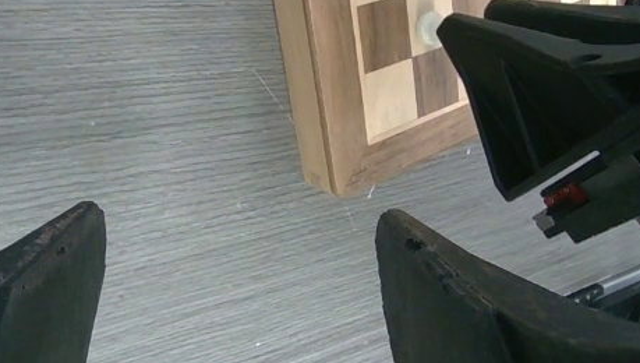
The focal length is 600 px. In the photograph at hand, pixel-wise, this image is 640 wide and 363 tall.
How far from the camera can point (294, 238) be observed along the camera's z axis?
30.6cm

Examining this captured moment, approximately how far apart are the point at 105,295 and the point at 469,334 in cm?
19.6

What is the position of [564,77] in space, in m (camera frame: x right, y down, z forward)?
(0.083, -0.036, 0.217)

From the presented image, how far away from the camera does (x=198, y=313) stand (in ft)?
0.921

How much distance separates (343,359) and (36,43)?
0.777ft

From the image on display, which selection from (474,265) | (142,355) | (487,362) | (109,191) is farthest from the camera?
(142,355)

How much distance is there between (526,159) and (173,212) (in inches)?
5.74

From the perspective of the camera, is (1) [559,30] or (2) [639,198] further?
(1) [559,30]

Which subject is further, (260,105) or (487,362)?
(260,105)

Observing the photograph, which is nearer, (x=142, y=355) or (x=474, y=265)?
(x=474, y=265)

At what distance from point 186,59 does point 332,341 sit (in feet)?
0.586

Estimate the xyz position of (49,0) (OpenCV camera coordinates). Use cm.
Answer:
(-9.9, -6.6, 20.6)

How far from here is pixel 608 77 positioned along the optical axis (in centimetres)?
19.6

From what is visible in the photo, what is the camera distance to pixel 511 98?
238 millimetres

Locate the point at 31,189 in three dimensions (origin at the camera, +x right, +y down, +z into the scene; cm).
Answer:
(-11.0, 0.3, 21.9)

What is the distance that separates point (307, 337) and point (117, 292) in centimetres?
11.5

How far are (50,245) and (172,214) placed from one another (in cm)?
15.2

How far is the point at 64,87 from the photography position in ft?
0.713

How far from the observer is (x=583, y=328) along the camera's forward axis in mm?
77

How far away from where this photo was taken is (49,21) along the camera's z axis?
0.681ft

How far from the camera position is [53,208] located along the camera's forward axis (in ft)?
0.741

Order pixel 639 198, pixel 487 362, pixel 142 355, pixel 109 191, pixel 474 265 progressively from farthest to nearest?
pixel 142 355 > pixel 109 191 > pixel 639 198 > pixel 474 265 > pixel 487 362

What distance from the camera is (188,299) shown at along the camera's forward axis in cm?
27.5
